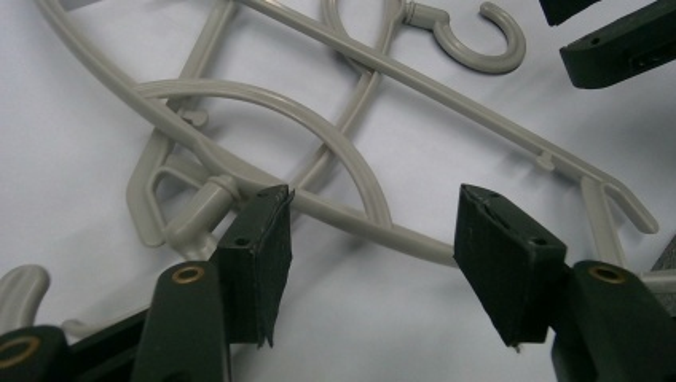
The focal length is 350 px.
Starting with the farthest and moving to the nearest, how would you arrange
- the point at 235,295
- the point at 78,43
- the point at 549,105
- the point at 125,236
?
the point at 549,105, the point at 78,43, the point at 125,236, the point at 235,295

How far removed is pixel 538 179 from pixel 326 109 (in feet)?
0.380

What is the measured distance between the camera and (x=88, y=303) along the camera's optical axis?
0.416 feet

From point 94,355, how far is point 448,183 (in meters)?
0.150

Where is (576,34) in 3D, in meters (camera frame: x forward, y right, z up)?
(0.238, 0.165, 0.109)

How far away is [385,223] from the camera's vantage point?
5.27 inches

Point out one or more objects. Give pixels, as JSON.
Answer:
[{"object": "hanger bar", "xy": [351, 222]}]

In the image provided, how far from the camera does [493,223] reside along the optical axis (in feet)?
0.262

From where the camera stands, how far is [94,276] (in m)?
0.131

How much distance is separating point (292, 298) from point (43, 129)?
0.445ft

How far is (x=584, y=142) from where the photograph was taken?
0.195 m

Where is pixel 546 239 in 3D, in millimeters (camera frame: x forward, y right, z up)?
(70, 42, -10)

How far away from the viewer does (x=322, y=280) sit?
0.463ft

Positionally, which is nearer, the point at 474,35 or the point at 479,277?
the point at 479,277

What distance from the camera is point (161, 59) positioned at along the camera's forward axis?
0.181m

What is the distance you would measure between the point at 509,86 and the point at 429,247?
127 millimetres

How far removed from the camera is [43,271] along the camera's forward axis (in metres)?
0.089
